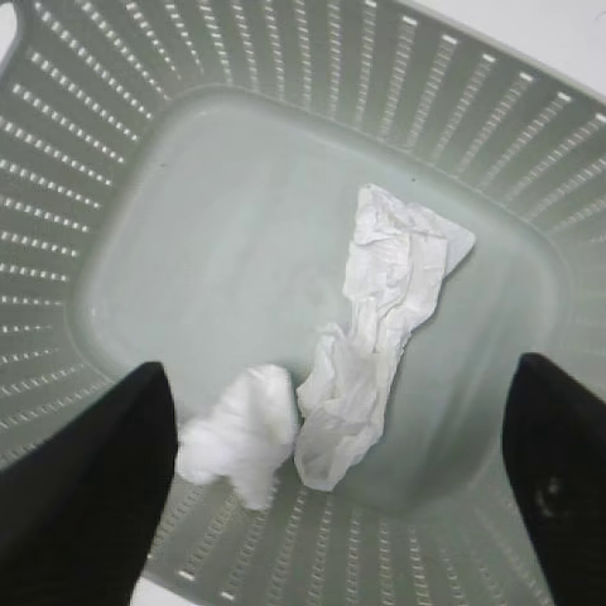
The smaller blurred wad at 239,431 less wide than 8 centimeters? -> Yes
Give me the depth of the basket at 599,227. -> 21 centimeters
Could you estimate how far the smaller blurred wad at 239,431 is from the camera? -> 22 centimeters
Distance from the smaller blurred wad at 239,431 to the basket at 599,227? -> 15 centimeters
